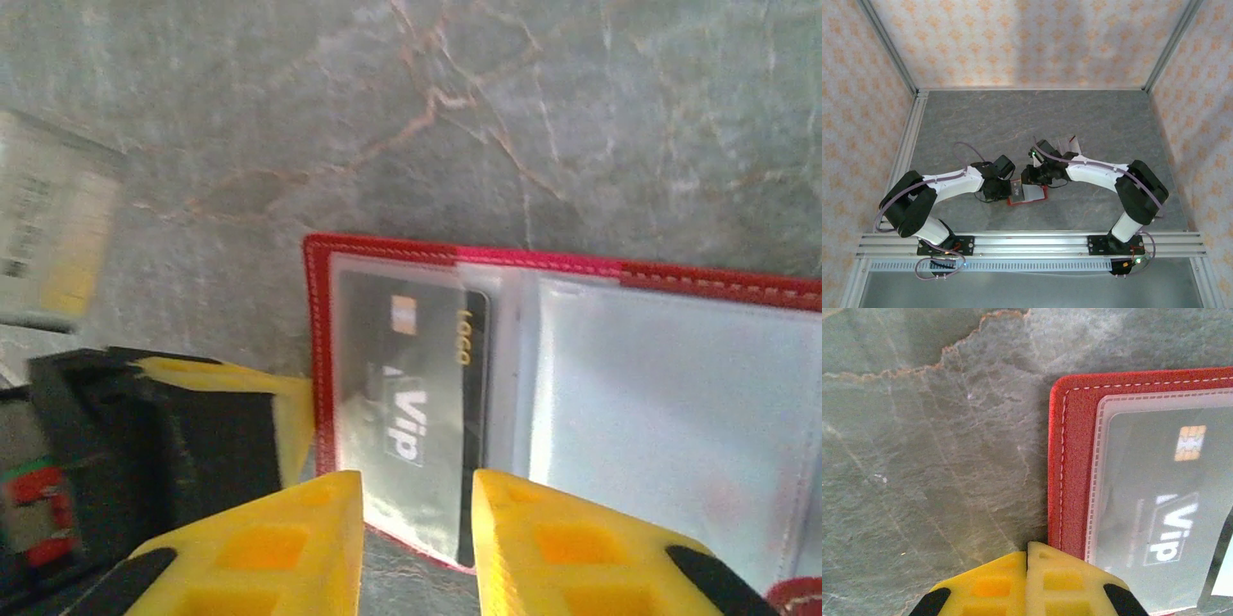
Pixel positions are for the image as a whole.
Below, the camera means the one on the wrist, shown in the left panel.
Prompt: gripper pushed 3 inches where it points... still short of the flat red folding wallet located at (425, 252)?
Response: No.

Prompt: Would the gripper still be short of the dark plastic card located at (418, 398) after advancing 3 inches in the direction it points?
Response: No.

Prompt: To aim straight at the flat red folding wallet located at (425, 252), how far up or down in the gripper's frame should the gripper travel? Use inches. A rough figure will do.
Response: Up by 1 inch.

